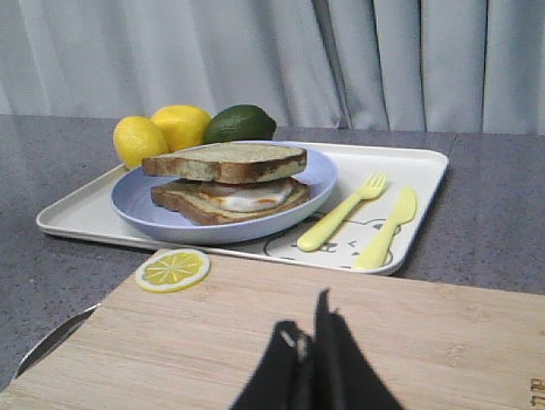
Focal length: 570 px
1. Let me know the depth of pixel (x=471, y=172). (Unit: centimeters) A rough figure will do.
61cm
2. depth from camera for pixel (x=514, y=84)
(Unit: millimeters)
678mm
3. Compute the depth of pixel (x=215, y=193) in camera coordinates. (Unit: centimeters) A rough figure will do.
53cm
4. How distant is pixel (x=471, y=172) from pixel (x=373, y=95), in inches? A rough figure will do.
8in
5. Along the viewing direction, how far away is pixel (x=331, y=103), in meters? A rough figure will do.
0.77m
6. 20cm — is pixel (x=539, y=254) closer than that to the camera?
No
